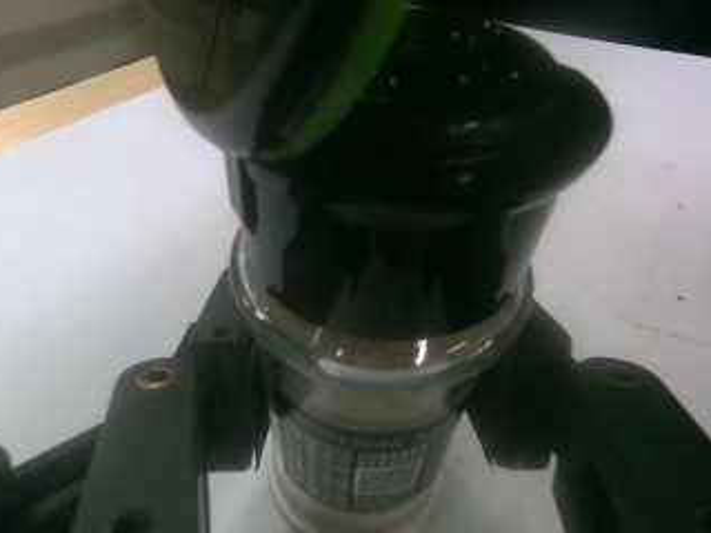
The scene depth at the black cap at [398, 167] is 4 centimeters.
Of pixel [221, 205] and pixel [34, 49], the one sitting further away is pixel [34, 49].
Relative to the camera, pixel [674, 67] is deeper than pixel [58, 245] by 18 centimeters.
Comparing how far pixel [218, 212] and pixel [507, 389] are from the camera, the nearer is pixel [507, 389].
